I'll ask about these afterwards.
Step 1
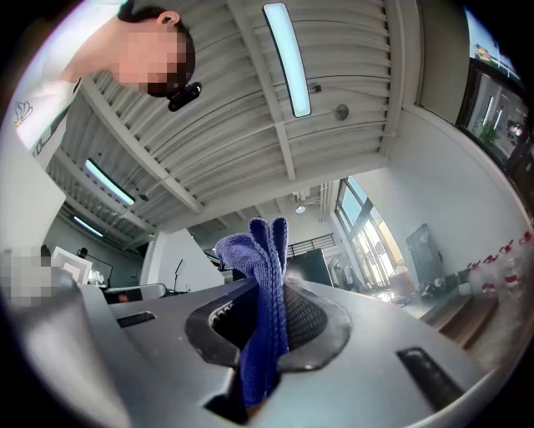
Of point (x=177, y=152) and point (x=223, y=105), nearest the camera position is point (x=223, y=105).
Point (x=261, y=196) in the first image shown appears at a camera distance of 224 cm.
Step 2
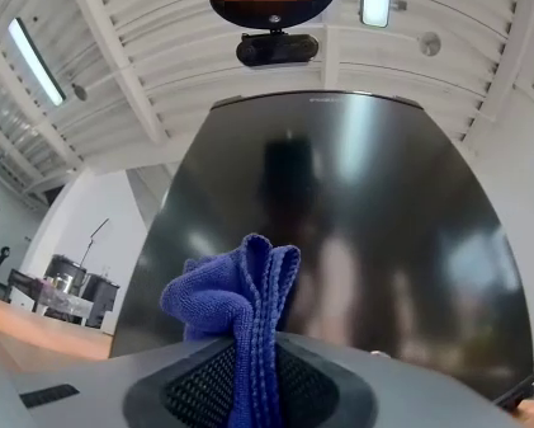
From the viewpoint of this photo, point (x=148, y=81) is 170 cm away.
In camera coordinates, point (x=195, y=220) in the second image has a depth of 18 cm.
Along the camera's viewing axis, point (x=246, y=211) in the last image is 18 cm out.
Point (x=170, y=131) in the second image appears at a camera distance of 224 cm.
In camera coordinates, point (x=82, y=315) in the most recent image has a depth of 117 cm.
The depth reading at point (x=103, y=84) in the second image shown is 161 cm.
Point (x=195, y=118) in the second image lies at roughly 214 cm from the camera.
